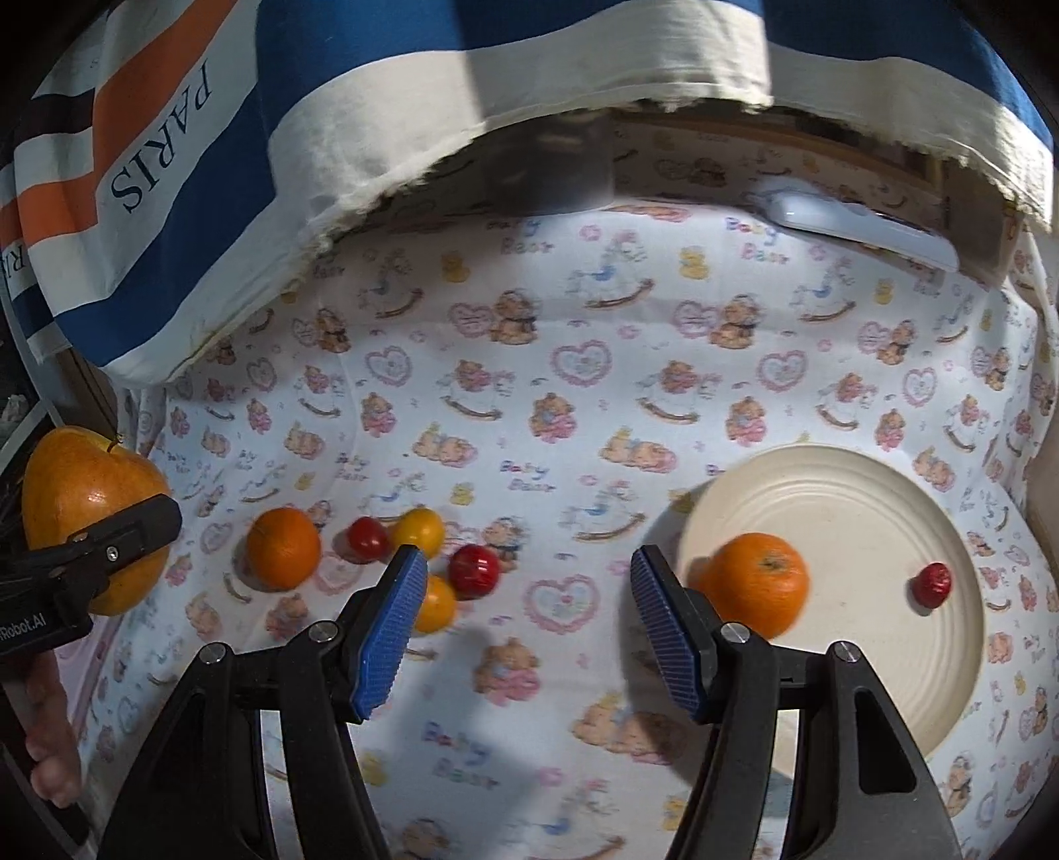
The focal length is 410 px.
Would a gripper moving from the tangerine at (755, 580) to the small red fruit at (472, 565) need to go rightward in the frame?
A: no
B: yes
A
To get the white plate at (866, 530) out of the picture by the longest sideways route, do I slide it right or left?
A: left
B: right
A
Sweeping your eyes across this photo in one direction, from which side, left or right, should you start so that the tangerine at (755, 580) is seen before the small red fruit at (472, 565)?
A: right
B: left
A
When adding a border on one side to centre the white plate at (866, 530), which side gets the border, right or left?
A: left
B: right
B
